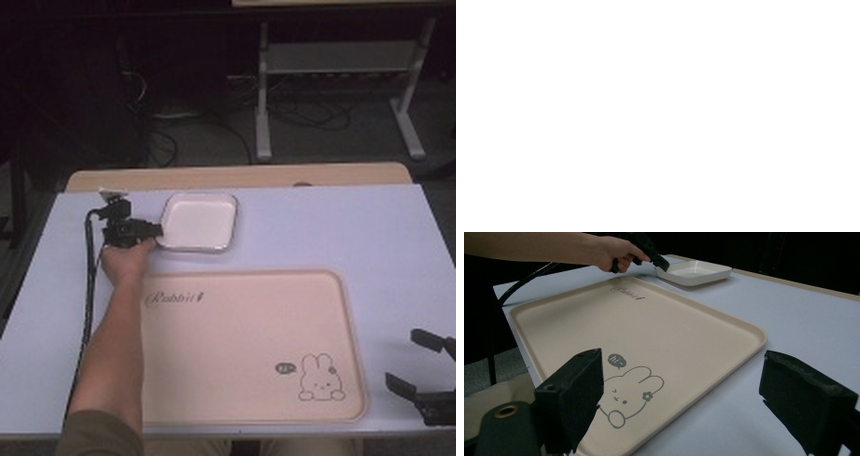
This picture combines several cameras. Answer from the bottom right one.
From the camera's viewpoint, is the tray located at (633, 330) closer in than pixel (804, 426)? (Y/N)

N

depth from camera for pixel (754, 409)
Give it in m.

0.196

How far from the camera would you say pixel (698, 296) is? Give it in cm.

41.4

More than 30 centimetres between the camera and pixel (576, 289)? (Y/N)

Y

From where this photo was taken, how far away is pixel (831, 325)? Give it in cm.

30.3

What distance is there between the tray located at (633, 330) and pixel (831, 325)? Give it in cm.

30.0

